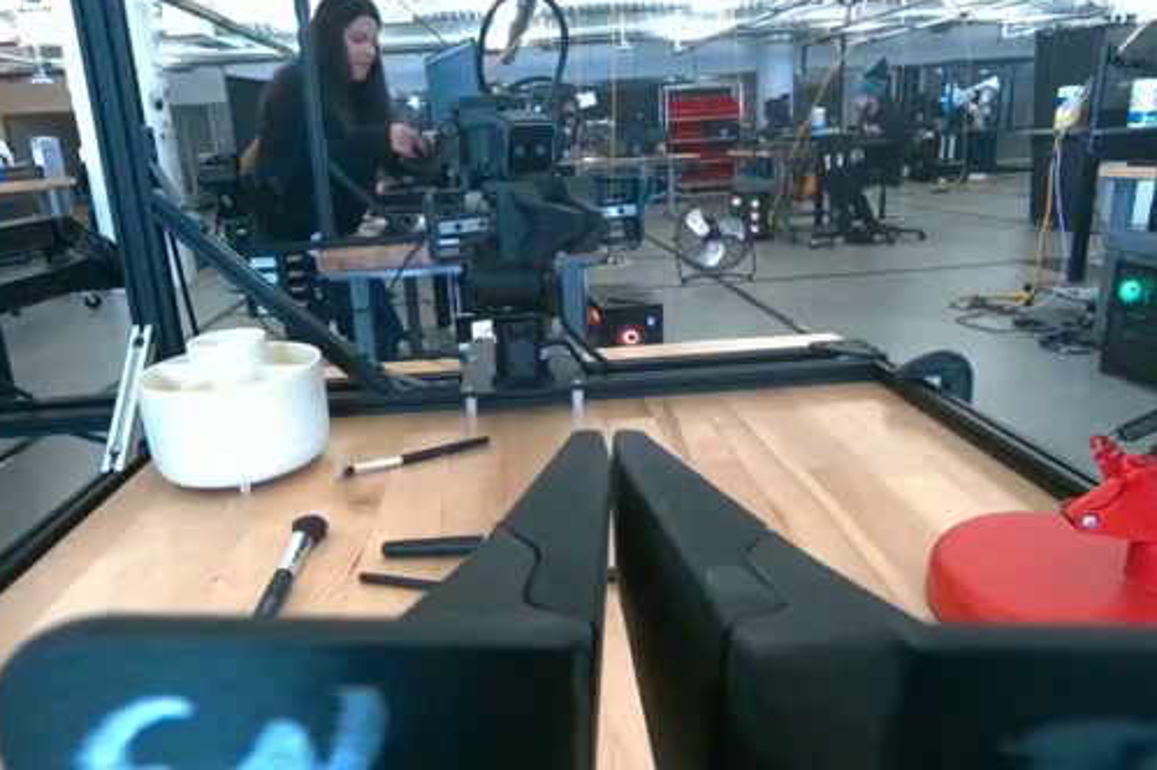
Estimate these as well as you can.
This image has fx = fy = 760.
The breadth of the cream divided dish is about five inches.
